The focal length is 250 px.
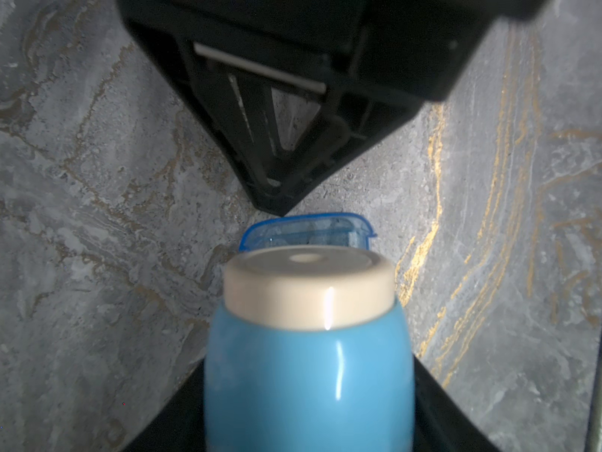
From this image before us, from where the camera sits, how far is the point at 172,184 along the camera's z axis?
13.8 cm

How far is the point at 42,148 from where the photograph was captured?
143 millimetres

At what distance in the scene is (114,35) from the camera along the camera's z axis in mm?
134

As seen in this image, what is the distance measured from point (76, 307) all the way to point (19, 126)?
9.8cm

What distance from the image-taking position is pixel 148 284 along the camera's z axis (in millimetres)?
143

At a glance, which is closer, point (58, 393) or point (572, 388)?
point (572, 388)

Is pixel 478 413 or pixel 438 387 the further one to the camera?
pixel 478 413

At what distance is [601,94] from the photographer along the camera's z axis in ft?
0.376

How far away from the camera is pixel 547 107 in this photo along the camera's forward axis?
0.117 meters

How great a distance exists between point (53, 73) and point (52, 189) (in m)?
0.059

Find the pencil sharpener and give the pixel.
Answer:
(308,352)

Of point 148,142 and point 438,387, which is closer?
point 438,387

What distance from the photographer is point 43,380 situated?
0.153m

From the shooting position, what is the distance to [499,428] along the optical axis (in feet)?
0.430

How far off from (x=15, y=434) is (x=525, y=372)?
0.919ft

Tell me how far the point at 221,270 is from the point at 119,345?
0.070 m

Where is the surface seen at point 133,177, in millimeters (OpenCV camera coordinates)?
(-89, -25, 139)

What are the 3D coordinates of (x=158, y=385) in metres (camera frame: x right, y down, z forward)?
(-0.078, 0.081, 0.147)
